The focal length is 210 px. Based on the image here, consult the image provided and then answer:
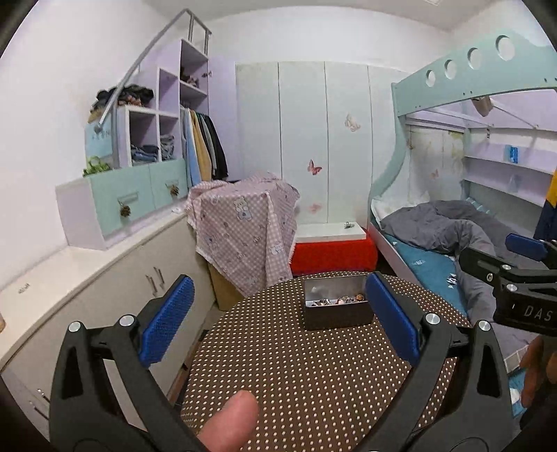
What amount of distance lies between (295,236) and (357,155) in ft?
2.832

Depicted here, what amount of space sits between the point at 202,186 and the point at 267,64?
1.210 metres

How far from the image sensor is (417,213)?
1.426m

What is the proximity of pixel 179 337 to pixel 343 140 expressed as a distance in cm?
180.9

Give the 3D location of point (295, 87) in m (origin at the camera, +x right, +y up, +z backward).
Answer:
(0.135, 1.071, -1.570)

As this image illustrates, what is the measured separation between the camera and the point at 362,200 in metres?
1.808

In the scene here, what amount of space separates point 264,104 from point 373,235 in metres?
1.431

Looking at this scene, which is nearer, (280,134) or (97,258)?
(97,258)

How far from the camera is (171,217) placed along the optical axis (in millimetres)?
1006

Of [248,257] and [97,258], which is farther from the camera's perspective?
[248,257]

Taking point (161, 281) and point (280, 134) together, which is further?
point (280, 134)

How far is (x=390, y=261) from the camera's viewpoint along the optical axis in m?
1.341

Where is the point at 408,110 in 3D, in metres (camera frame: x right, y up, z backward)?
(1.008, 0.822, -1.324)

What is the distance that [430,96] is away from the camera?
97.5cm

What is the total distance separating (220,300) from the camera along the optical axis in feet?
4.444

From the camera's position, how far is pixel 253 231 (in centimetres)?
115.8

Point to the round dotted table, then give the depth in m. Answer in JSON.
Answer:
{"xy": [295, 365], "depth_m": 0.300}

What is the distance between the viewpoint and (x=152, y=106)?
0.904 m
